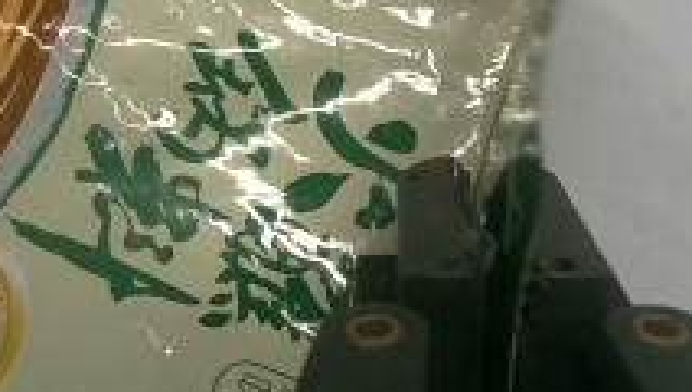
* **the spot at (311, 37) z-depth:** 12.0 cm
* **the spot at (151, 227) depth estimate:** 11.1 cm
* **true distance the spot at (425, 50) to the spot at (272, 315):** 5.1 cm
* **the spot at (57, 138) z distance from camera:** 11.3 cm
